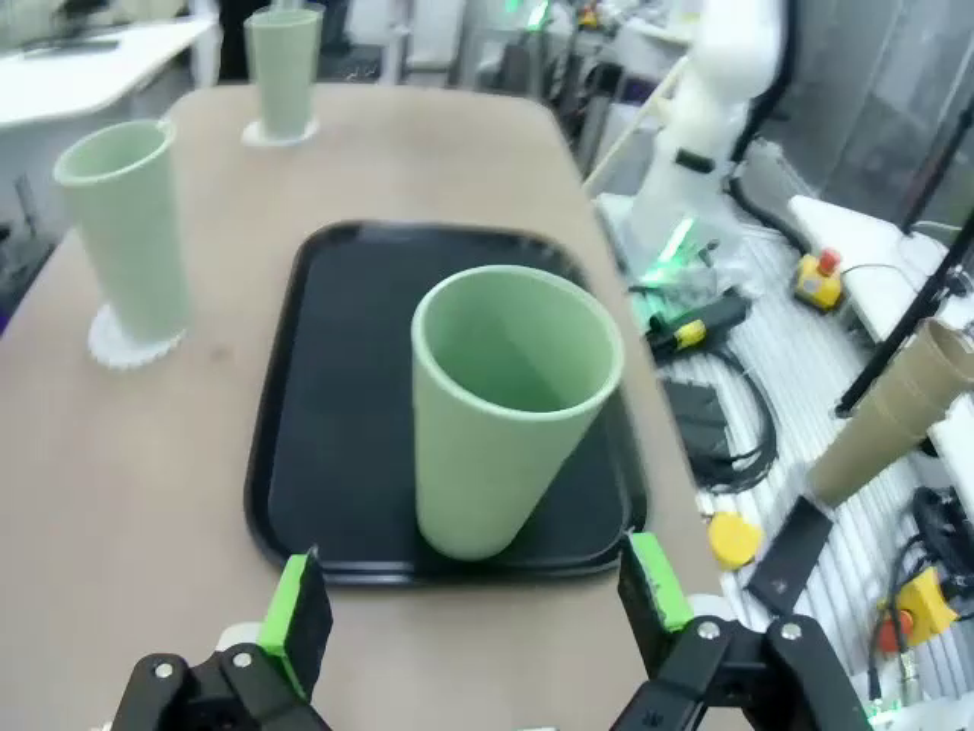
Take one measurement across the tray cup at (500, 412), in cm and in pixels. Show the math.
Physical span ≈ 7.7 cm
Edge pixels: (414, 415), (600, 410)
Apparent span = √((600 - 414)² + (415 - 410)²) = 186 px
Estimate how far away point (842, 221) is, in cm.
90.2
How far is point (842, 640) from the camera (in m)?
0.450
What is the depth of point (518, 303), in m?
0.259
